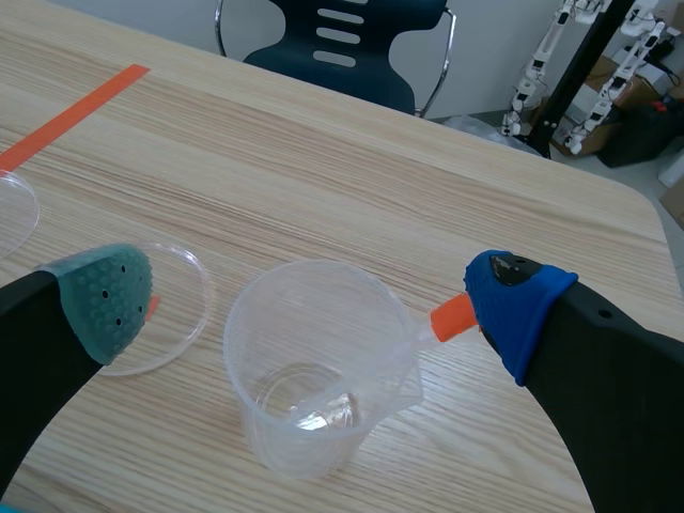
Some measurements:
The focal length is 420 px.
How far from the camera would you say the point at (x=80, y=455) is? ~20.6 centimeters
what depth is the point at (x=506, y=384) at ~26.8 centimeters
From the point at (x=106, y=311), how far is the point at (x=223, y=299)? ~18.3 centimeters
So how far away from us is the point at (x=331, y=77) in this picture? ~101.2 centimeters
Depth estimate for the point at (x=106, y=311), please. ~9.3 centimeters
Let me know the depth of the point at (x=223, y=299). ~27.2 centimeters
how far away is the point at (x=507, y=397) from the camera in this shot ~26.3 centimeters
